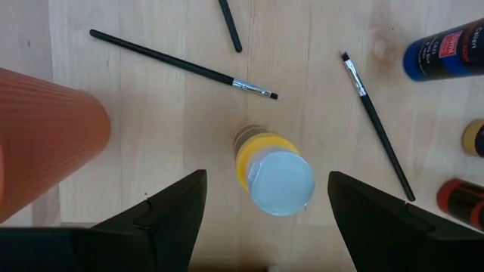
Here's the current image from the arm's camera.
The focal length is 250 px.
In pixel coordinates where y counts downward from the top row, which of the thin dark-handled paintbrush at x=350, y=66 or the yellow paint bottle at x=274, y=172 has the smaller y value?
The thin dark-handled paintbrush
Picture this frame reflected across its vertical center line. On which side of the thin dark-handled paintbrush, right or left, does the blue bottle at x=444, y=56 land?
Left
If the photo were rotated 90 degrees clockwise, which would be further left: the blue bottle at x=444, y=56 or the yellow paint bottle at x=274, y=172?
The yellow paint bottle
Suppose the lens faces south horizontally: is the blue bottle at x=444, y=56 more to the west or east of the image centre?
West
Which side of centre, right or left, is the only one the thin dark-handled paintbrush is absent from?
Left
